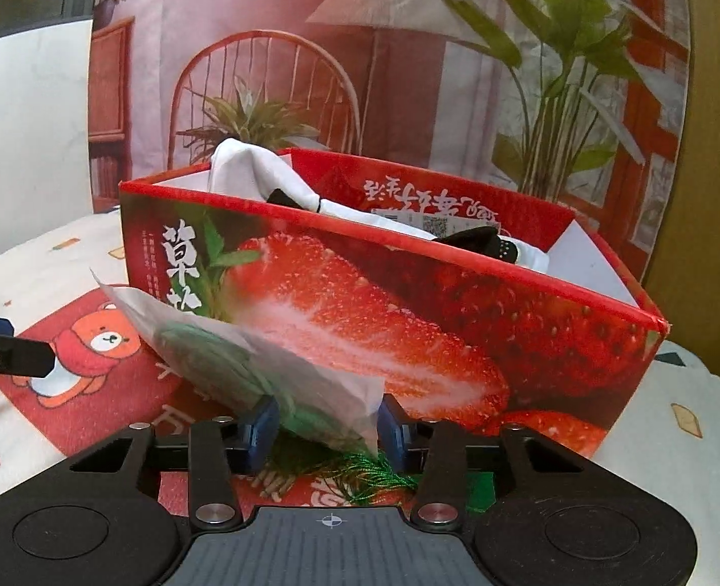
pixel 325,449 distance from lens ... 8.0 inches
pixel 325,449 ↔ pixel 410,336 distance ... 3.5 inches
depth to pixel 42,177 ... 31.8 inches
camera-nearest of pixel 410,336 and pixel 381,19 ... Pixel 410,336
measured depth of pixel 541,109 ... 18.3 inches
